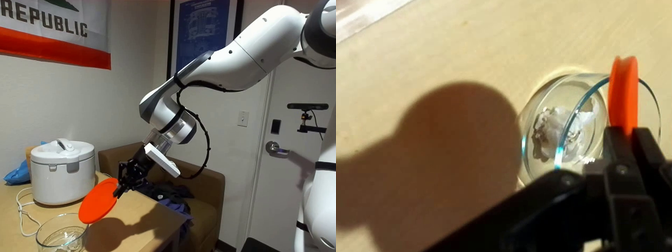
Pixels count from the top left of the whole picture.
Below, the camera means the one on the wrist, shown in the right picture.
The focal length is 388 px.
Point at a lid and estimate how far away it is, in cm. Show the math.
Position in the image: (623, 94)
Edge pixels: (608, 97), (637, 98)
Span in pixels = sqrt((637 - 608)^2 + (98 - 97)^2) = 29 px
Real span: about 1.3 cm
Distance = focal length * real span / span in pixels = 388 * 1.3 / 29 = 17.4 cm
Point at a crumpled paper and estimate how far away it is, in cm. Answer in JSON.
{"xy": [549, 127], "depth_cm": 39.0}
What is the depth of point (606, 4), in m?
0.436
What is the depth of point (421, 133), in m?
0.325
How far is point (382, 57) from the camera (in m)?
0.291
